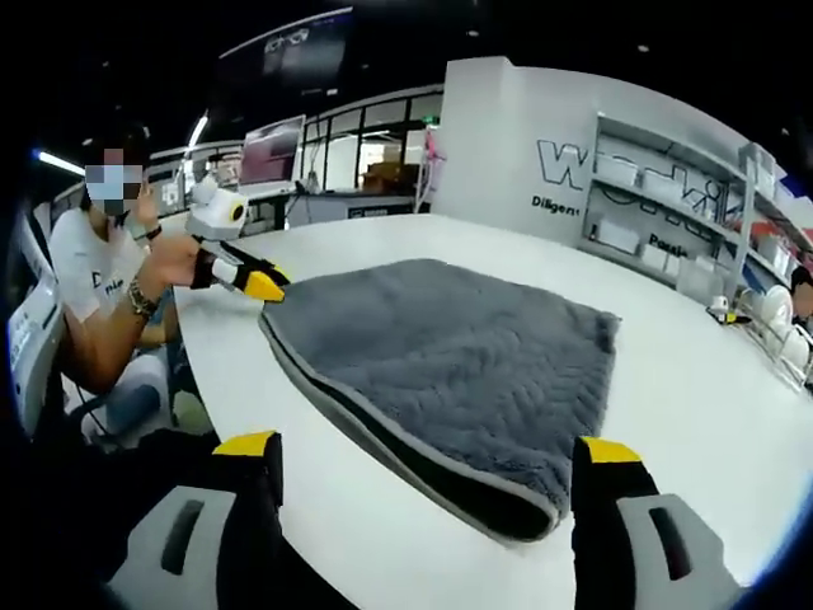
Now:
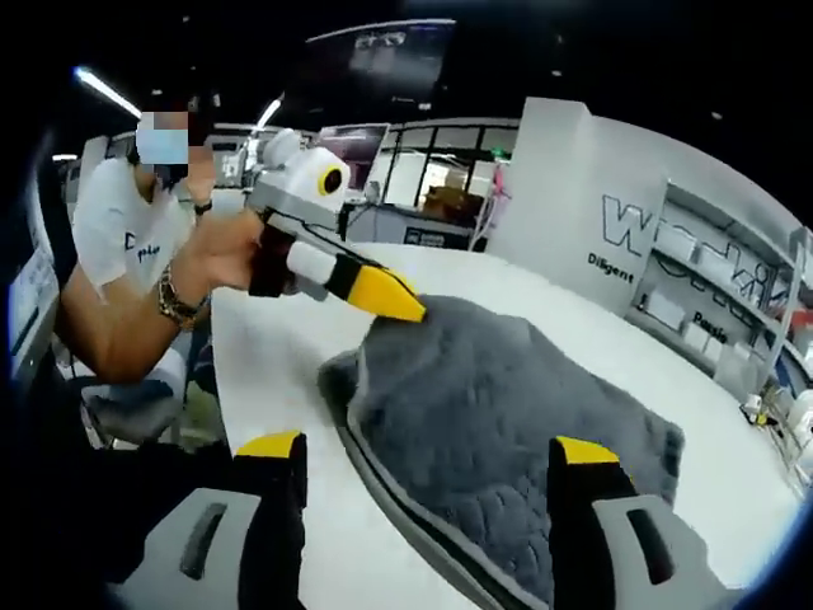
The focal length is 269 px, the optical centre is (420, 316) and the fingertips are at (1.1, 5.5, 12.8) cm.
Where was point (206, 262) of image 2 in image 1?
[161, 271]
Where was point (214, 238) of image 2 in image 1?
[164, 254]
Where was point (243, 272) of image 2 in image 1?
[187, 275]
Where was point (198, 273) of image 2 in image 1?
[157, 279]
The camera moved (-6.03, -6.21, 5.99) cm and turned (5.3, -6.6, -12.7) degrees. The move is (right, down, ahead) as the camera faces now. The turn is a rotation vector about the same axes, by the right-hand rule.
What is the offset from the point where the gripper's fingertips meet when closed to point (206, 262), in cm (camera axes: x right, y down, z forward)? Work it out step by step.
In image 1: (161, 271)
Lens distortion: too large to triangulate
Depth by eye ≈ 17.4 cm
Right of the camera ≈ -18.5 cm
Down from the camera ≈ -4.7 cm
From the fingertips = (right, down, depth) - fingertips = (-18.5, -4.7, 17.4) - (1.1, 5.5, 12.8) = (-19.6, -10.2, 4.6) cm
If I closed now, would that point be between the fingertips? no
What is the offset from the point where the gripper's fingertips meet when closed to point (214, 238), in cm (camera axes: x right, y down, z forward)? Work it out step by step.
In image 1: (164, 254)
Lens distortion: too large to triangulate
Depth by eye ≈ 16.9 cm
Right of the camera ≈ -17.3 cm
Down from the camera ≈ -6.5 cm
From the fingertips = (right, down, depth) - fingertips = (-17.3, -6.5, 16.9) - (1.1, 5.5, 12.8) = (-18.4, -12.0, 4.1) cm
If I closed now, would that point be between the fingertips? no
